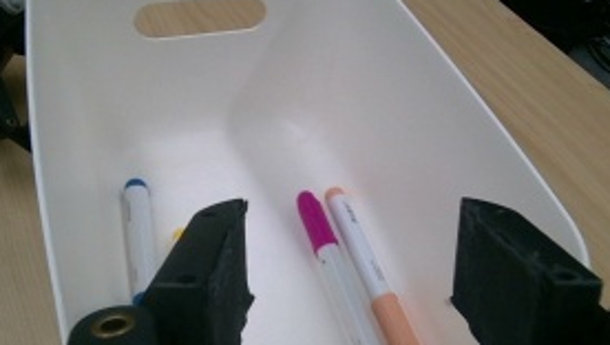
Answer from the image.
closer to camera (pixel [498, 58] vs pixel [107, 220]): pixel [107, 220]
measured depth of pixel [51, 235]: 148 millimeters
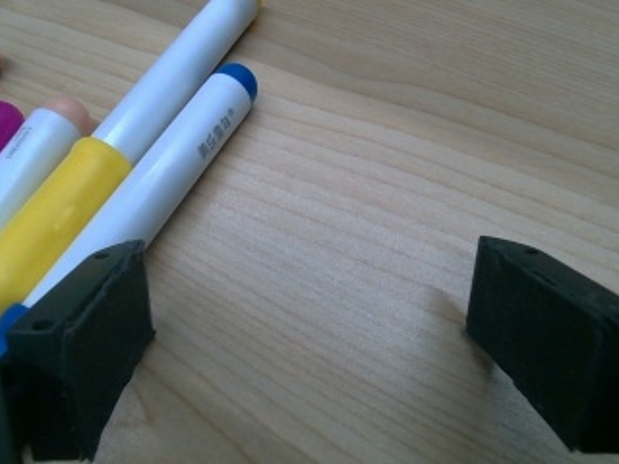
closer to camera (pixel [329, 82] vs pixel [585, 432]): pixel [585, 432]
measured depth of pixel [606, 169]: 134 millimeters
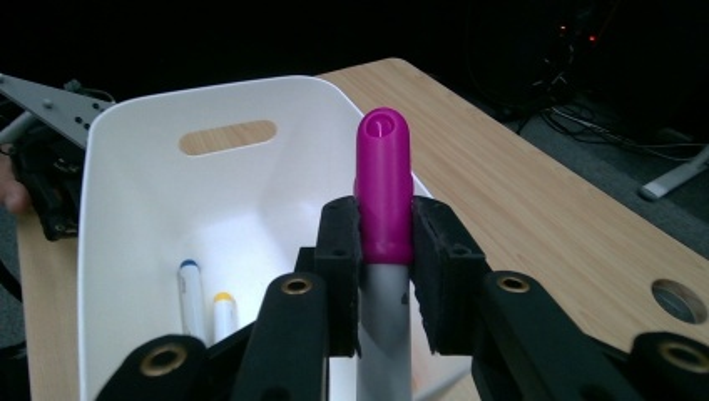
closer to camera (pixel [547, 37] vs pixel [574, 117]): pixel [547, 37]
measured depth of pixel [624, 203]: 1435 millimeters
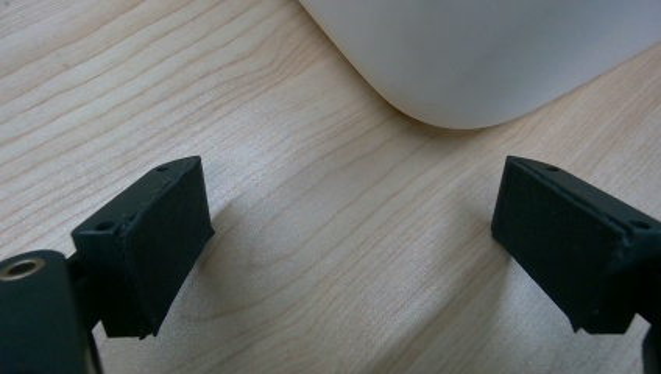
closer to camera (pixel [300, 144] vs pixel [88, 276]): pixel [88, 276]
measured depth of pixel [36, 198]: 122 millimeters
